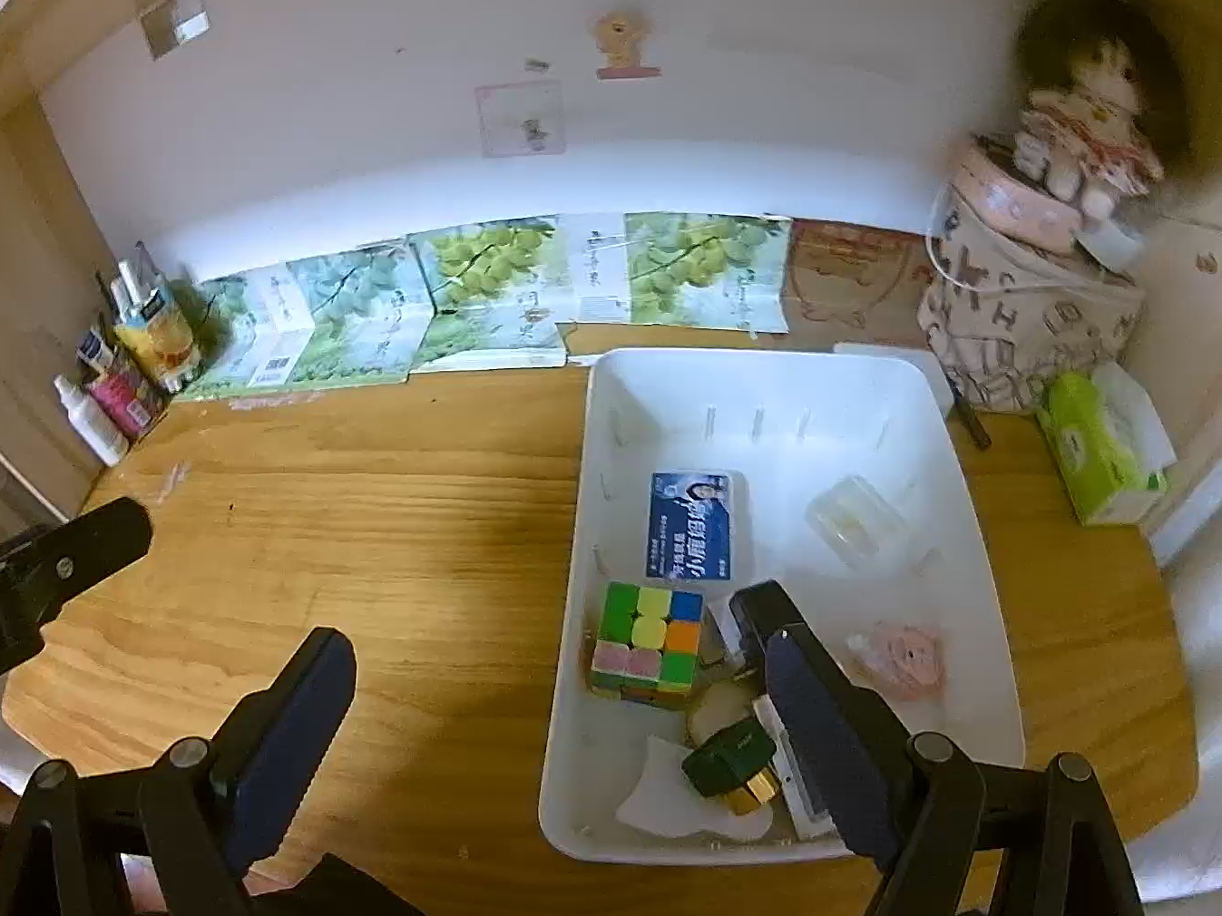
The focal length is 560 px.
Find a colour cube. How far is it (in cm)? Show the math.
Pixel: (645, 638)
Opposite edges: (599, 633), (696, 653)
Span in pixels = √((696 − 599)² + (653 − 633)²) = 99 px
True span ≈ 5.3 cm
Distance from the camera = focal length × true span ÷ span in pixels = 560 × 5.3 ÷ 99 = 30.0 cm
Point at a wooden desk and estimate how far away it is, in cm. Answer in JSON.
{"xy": [392, 525], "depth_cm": 42.2}
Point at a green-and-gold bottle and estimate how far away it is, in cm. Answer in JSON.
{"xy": [730, 761], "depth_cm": 24.2}
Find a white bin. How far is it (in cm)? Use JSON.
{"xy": [763, 380], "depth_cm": 37.9}
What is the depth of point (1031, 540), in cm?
33.7
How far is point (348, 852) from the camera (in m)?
0.275
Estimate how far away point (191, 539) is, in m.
0.438
